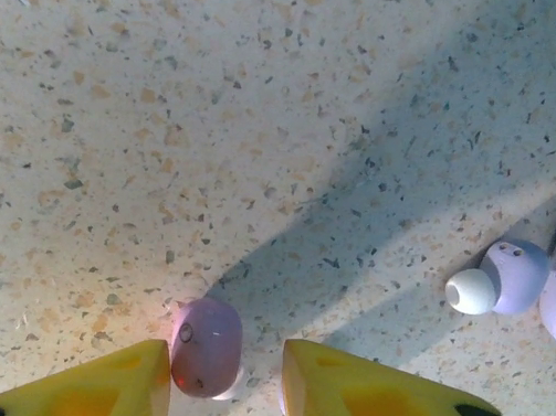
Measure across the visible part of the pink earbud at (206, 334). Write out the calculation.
Physical size ~ 2.2 cm
Edges: (206, 296), (206, 397)
Size in pixels = 397 - 296 = 101 px
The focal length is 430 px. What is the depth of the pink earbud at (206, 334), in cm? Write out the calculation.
Depth = focal length * physical size / size in pixels = 430 * 2.2 / 101 = 9.4 cm
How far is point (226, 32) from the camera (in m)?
0.086
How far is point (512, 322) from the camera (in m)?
0.136
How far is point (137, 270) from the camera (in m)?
0.096
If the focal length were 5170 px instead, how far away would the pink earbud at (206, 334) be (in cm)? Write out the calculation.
Depth = focal length * physical size / size in pixels = 5170 * 2.2 / 101 = 112.6 cm
